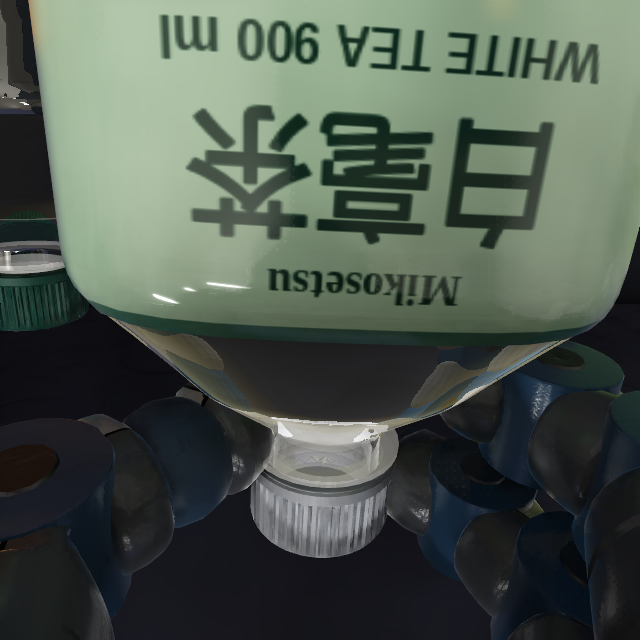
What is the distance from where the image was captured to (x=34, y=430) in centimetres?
8.3

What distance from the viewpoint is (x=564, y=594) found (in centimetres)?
7.7

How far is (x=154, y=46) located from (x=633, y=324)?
511 mm

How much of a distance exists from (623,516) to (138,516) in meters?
0.067

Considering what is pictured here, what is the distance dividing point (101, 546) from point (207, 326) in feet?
0.137

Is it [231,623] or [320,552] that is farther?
[231,623]

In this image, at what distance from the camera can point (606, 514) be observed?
2.50 inches

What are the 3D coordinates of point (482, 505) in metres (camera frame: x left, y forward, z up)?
(-0.030, 0.094, -0.035)

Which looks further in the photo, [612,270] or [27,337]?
[27,337]

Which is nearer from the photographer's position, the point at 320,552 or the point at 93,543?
the point at 93,543

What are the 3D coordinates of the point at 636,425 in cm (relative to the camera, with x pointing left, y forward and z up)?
(-4.4, 7.0, -1.5)

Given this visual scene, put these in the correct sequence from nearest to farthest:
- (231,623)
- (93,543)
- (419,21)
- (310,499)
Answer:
1. (419,21)
2. (93,543)
3. (310,499)
4. (231,623)

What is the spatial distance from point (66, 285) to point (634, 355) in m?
0.400

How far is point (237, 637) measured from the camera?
154 mm

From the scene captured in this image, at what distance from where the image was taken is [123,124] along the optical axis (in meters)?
0.051

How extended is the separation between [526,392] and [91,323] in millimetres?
358

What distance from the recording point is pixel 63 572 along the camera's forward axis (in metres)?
0.062

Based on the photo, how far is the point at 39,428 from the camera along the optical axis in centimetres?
8.3

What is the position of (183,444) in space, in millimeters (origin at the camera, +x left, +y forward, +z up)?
(24, 87, -22)

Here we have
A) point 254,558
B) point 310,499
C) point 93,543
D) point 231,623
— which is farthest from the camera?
point 254,558

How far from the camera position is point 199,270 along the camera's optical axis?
0.055 metres

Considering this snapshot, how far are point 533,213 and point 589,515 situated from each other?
4.3 centimetres

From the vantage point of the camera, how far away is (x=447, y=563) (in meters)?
0.103
